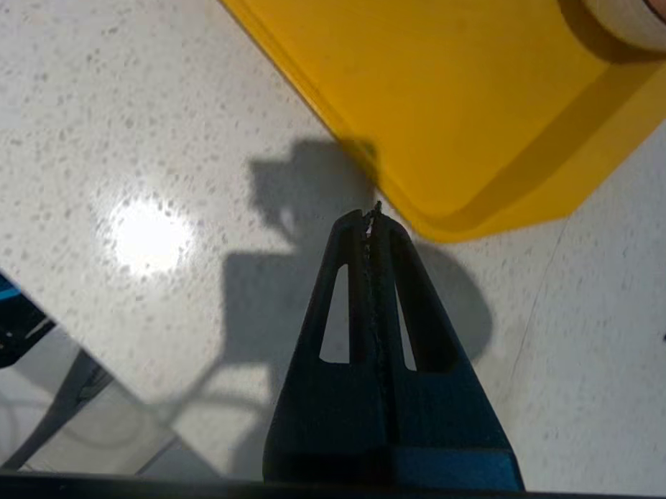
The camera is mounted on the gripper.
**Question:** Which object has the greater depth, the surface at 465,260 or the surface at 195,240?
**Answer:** surface at 465,260

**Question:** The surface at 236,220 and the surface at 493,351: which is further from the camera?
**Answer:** surface at 493,351

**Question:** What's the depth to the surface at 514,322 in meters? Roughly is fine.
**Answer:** 0.30

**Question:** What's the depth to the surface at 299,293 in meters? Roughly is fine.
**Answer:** 0.26

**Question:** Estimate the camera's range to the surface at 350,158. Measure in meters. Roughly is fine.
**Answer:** 0.26

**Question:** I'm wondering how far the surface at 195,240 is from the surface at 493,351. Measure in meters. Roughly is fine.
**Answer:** 0.20

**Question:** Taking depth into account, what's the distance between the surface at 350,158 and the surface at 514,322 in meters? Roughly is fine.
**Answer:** 0.15

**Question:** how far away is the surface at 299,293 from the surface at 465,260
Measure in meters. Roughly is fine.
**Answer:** 0.10

